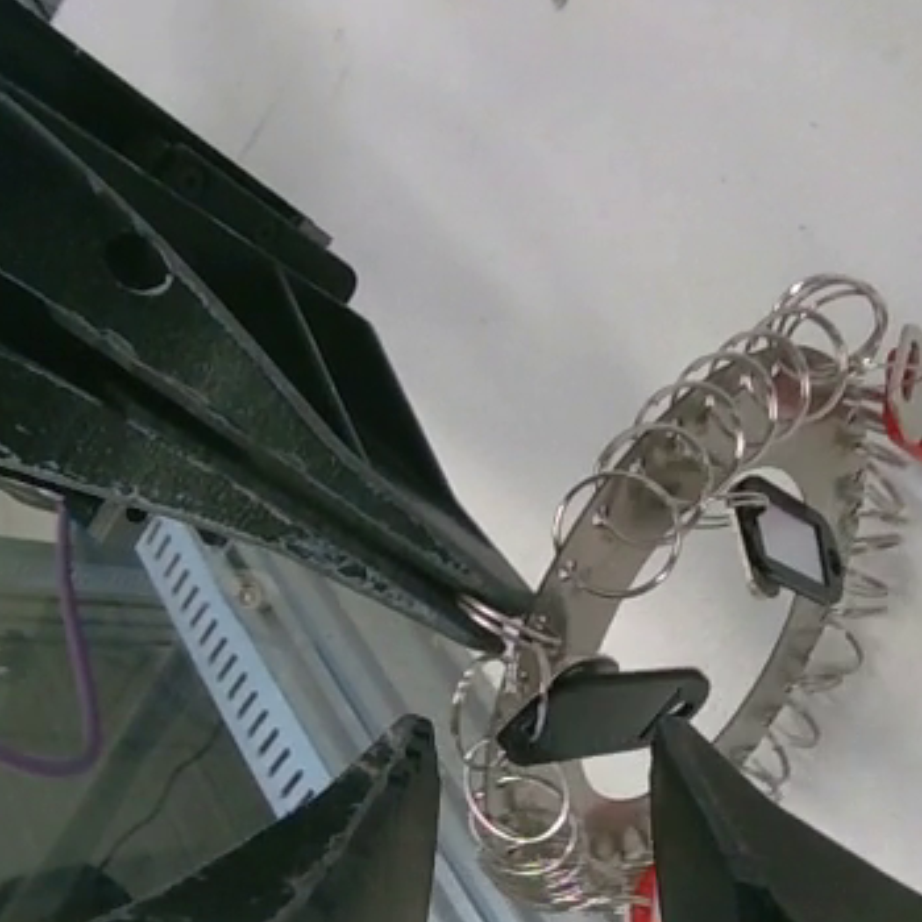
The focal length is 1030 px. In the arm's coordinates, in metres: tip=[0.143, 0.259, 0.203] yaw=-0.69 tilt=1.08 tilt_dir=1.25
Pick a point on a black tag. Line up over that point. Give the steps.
Black tag: pixel (594, 712)
Spot straight below the gripper: (894, 720)
Offset right in the image ~ -0.011 m
Offset up in the image ~ 0.002 m
Image right, in the arm's axes = (cos(yaw), sin(yaw)) = (cos(-0.69), sin(-0.69)) = (0.771, -0.637)
Image up, in the arm's axes = (-sin(yaw), cos(yaw)) = (0.637, 0.771)
Move = offset right * image right + offset up * image up = -0.011 * (0.771, -0.637) + 0.002 * (0.637, 0.771) = (-0.007, 0.009) m
Goal = tip + move = (0.143, 0.259) + (-0.007, 0.009) = (0.136, 0.268) m
Distance to move = sqrt((-0.007)**2 + 0.009**2) = 0.011 m
Already lined up (within 0.02 m)? 0.011 < 0.02, so yes
